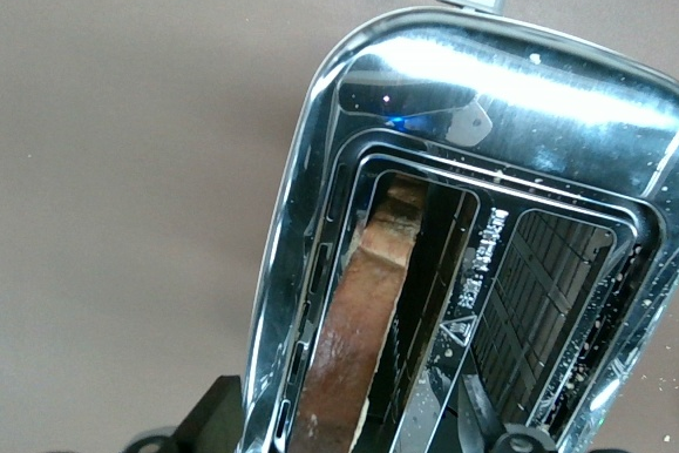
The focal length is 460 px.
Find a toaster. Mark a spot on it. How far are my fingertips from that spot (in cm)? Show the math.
Where the fingertips would meet: at (350, 391), depth ~ 16.4 cm
Toaster: at (564, 161), depth ~ 15.0 cm
Ahead = object depth - fingertip depth = 15.0 - 16.4 = -1.4 cm
Right of the fingertips ~ 7.2 cm
Down from the fingertips ~ -8.2 cm
Distance = sqrt(ahead**2 + right**2 + down**2) = sqrt((-1.4)**2 + 7.2**2 + (-8.2)**2) = 11.0 cm
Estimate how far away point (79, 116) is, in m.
0.333
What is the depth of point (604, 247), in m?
0.167
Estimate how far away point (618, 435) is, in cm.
42.4
